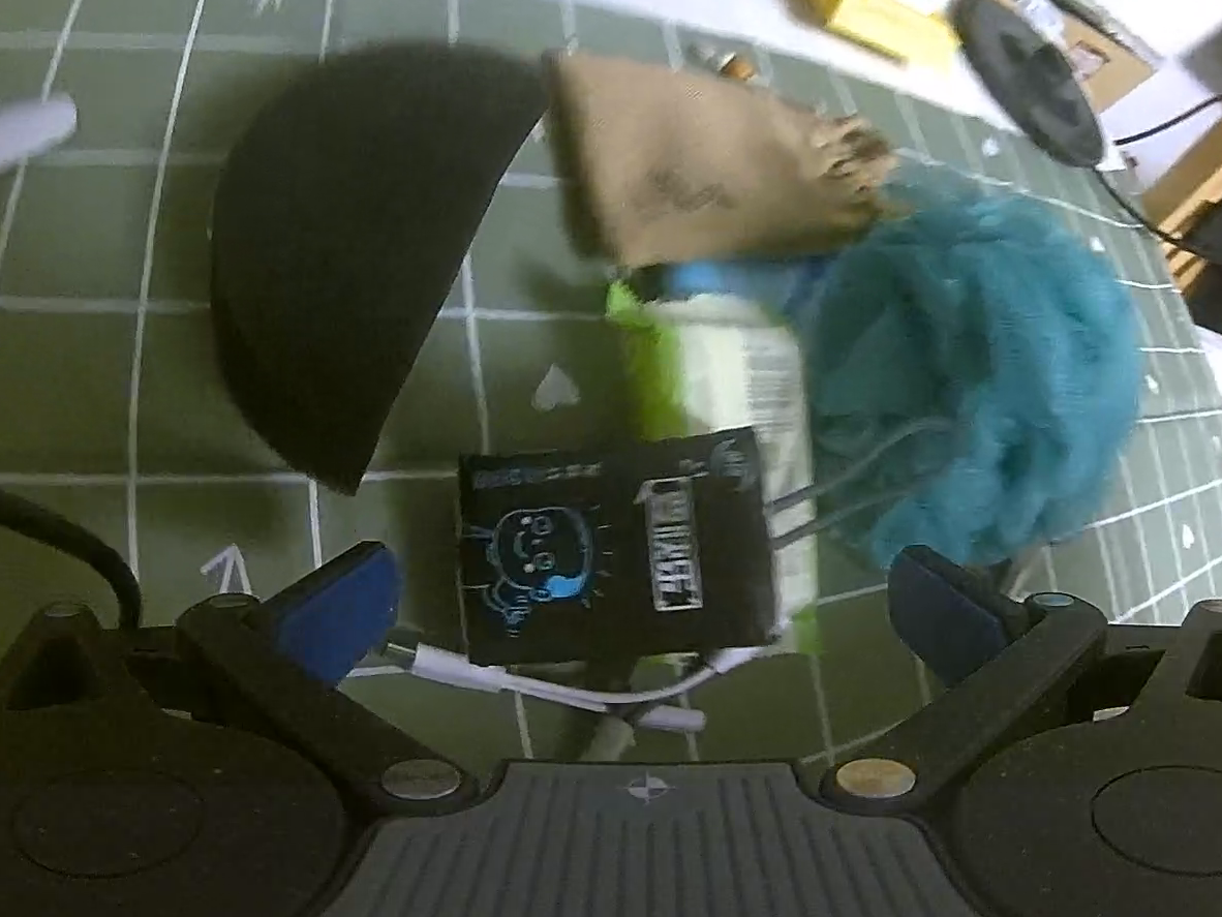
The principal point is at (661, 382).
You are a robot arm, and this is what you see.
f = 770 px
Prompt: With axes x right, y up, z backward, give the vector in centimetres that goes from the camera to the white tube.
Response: (2.7, 0.0, -21.3)

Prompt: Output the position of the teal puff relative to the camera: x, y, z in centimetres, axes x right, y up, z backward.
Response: (8.6, 0.2, -18.9)

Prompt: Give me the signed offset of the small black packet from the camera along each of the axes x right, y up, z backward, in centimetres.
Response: (-0.5, -3.7, -16.9)

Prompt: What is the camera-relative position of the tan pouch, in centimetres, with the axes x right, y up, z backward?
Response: (1.7, 6.9, -25.4)

